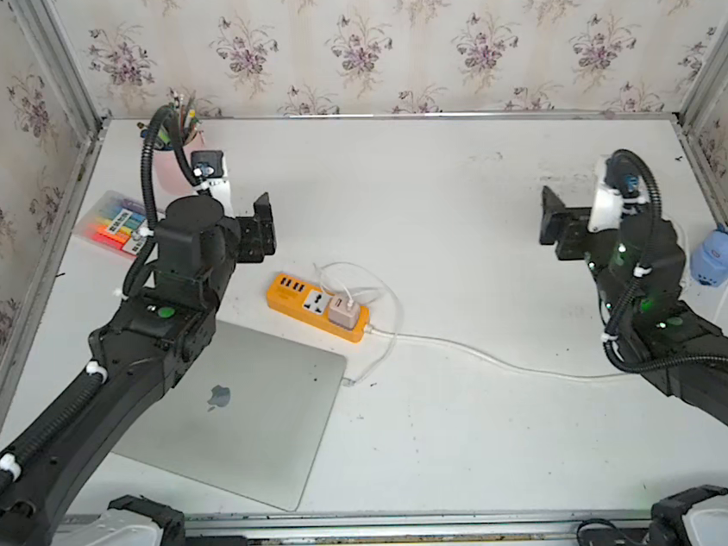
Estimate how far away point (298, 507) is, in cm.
78.4
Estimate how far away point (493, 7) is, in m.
1.095
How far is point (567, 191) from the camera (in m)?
1.116
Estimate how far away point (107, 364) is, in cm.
53.1
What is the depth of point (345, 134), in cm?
121.5
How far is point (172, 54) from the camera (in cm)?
114.2
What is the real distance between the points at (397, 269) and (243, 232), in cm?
33.7
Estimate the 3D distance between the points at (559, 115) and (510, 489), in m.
0.717
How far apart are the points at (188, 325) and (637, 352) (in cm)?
44.1
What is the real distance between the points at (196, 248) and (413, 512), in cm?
45.3
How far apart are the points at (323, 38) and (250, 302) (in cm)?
48.5
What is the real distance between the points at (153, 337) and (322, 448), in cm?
36.4
